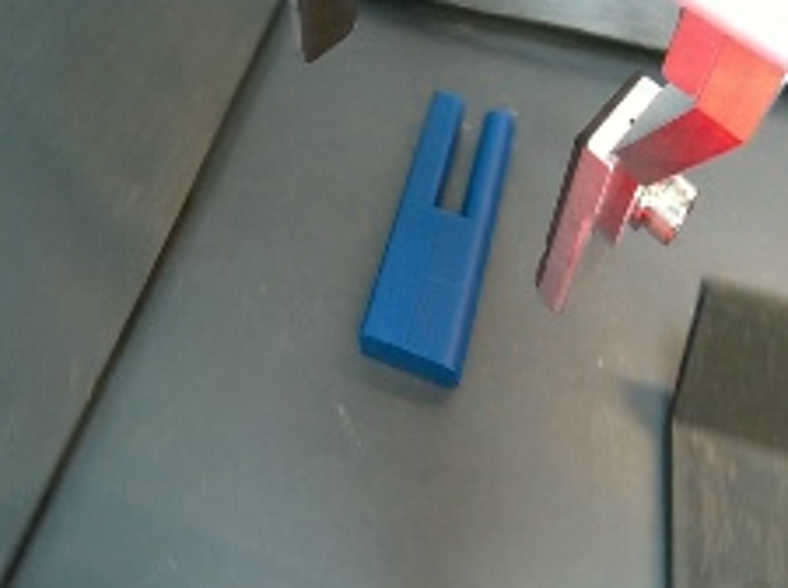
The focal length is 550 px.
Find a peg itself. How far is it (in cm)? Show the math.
Position in the image: (432, 236)
Endpoints: (393, 225), (488, 252)
Span in pixels = sqrt((488 - 393)^2 + (252 - 225)^2) = 99 px
Actual span: about 3.9 cm
Distance from the camera = focal length * actual span / span in pixels = 550 * 3.9 / 99 = 21.7 cm
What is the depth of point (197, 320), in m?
0.22
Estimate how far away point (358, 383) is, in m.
0.21
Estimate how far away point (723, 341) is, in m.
0.19
